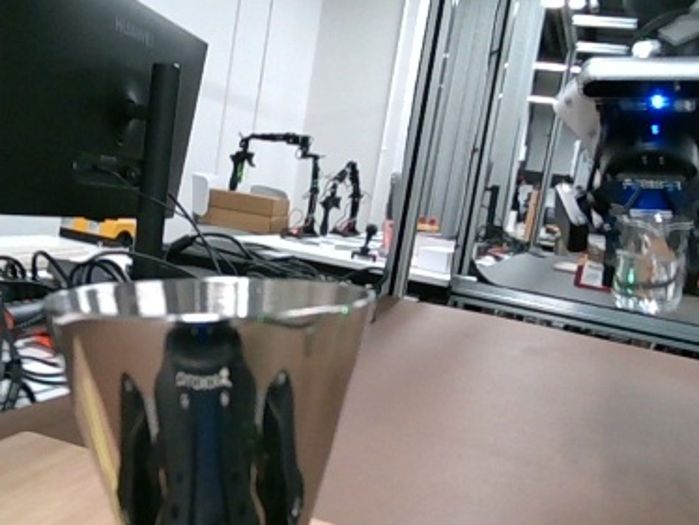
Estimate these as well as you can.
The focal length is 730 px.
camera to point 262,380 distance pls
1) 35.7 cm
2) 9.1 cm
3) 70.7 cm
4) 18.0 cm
2)
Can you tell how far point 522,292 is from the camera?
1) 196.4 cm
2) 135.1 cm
1)
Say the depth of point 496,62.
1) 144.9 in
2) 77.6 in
2)
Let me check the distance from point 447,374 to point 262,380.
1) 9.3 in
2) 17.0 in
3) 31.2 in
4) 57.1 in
3)
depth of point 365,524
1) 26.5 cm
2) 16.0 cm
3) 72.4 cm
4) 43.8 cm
4)
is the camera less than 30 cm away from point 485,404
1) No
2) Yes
1)
